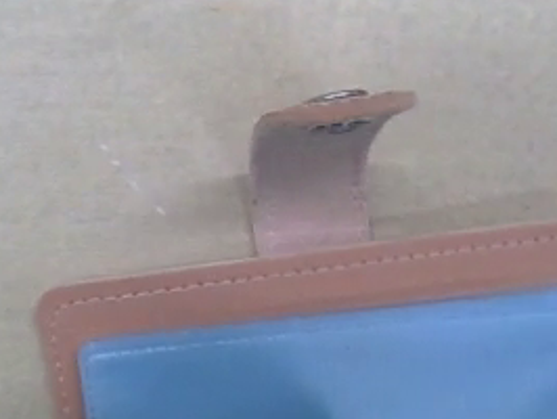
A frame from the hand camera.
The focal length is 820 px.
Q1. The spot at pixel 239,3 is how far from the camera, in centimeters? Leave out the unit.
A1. 14.9

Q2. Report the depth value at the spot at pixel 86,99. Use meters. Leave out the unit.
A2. 0.145

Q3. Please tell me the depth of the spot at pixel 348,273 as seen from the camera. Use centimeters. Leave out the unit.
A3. 15.4

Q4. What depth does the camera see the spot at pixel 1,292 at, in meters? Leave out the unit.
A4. 0.143

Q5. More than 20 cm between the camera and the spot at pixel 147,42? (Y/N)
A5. N

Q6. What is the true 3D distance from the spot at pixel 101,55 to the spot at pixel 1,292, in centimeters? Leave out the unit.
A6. 4.5

